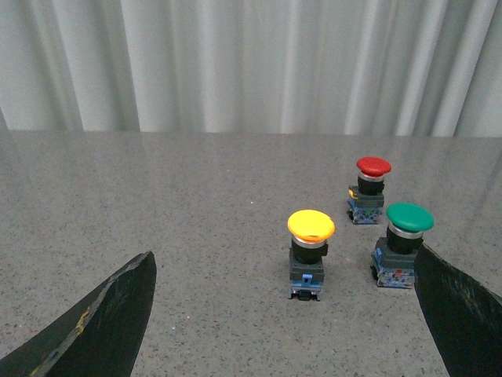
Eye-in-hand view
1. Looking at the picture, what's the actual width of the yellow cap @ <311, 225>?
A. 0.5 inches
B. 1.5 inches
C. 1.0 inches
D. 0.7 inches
B.
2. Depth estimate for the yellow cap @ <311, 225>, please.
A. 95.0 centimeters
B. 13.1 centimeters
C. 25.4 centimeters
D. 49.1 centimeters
C.
